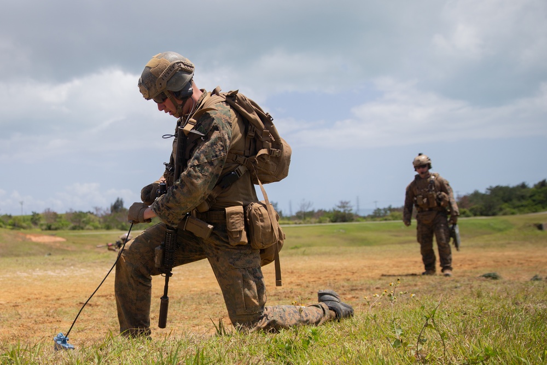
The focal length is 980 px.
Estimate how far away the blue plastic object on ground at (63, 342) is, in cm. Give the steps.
Endpoints: (54, 347), (74, 347)
Actual size ≈ 14.3 cm
Size in the image = 74 − 54 = 20 px
Depth = focal length × actual size ÷ size in the image = 980 × 14.3 ÷ 20 = 700.7 cm
